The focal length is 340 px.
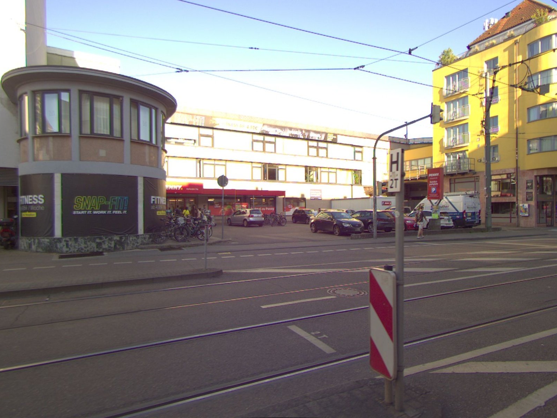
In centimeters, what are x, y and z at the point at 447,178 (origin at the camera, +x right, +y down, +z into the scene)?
(1849, -321, 3717)

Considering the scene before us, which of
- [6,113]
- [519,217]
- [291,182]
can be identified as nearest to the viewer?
[6,113]

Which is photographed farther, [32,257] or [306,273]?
[32,257]

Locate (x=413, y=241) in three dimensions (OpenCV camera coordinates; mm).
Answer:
(6502, 1521, 16440)

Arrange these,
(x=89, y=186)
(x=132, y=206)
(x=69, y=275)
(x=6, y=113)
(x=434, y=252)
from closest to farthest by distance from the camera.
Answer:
(x=69, y=275) → (x=434, y=252) → (x=89, y=186) → (x=132, y=206) → (x=6, y=113)

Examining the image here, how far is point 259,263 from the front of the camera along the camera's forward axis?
403 inches

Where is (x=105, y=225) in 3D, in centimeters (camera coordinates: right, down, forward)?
(-682, 63, 1364)

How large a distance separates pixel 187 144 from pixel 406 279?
1143 inches

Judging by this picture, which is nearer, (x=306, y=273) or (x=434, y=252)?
(x=306, y=273)

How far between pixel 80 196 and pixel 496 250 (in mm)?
15541

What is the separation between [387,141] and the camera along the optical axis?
46442 mm

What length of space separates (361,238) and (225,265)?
9752mm

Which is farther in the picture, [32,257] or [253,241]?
[253,241]

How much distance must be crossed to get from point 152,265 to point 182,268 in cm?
154

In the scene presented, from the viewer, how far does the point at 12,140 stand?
16.1 metres

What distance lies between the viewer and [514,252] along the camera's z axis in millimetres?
11697

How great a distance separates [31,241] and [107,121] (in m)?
5.24

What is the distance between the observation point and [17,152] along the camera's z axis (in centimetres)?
1395

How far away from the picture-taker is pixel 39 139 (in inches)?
521

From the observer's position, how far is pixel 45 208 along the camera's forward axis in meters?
13.2

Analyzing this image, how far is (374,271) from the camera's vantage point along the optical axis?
27.8 feet

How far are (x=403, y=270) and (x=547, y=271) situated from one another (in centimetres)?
349

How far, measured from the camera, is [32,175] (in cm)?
1324
